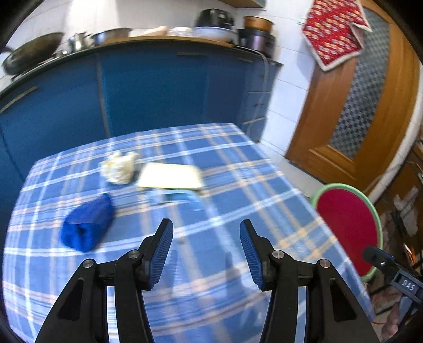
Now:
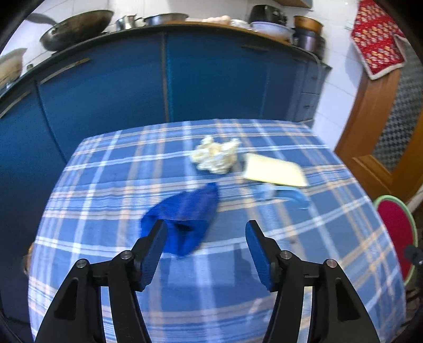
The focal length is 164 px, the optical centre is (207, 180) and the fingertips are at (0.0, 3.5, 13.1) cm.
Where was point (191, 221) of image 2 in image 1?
[83, 224]
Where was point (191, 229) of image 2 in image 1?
[85, 230]
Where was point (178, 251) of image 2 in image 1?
[82, 249]
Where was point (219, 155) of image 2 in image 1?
[114, 169]
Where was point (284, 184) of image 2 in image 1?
[175, 187]
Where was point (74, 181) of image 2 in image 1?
[27, 199]
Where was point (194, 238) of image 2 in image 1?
[89, 238]
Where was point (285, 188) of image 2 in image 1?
[176, 192]
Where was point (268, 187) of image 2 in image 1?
[158, 192]
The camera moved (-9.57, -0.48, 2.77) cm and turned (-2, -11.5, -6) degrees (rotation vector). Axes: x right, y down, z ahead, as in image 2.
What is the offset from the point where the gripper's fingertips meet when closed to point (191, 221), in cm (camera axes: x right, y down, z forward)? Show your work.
In image 1: (83, 224)
Lens distortion: too large to triangulate
Estimated depth ≈ 13.6 cm
Right of the camera = (x − centre x) × depth ÷ focal length = (191 − 207) × 13.6 ÷ 164 = -1.3 cm
Down from the camera = (y − centre y) × depth ÷ focal length = (221 − 180) × 13.6 ÷ 164 = 3.4 cm
Offset = (right, down, depth) − fingertips = (-1.3, 3.4, 13.6) − (0.0, 3.5, 13.1) = (-1.3, -0.1, 0.5) cm
Would the fingertips close on that exact spot? maybe
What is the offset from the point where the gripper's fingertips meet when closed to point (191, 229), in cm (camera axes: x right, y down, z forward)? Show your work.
In image 1: (85, 230)
Lens distortion: too large to triangulate
Estimated depth ≈ 13.7 cm
Right of the camera = (x − centre x) × depth ÷ focal length = (191 − 207) × 13.7 ÷ 164 = -1.3 cm
Down from the camera = (y − centre y) × depth ÷ focal length = (229 − 180) × 13.7 ÷ 164 = 4.1 cm
Offset = (right, down, depth) − fingertips = (-1.3, 4.1, 13.7) − (0.0, 3.5, 13.1) = (-1.3, 0.6, 0.6) cm
Would the fingertips close on that exact spot? yes
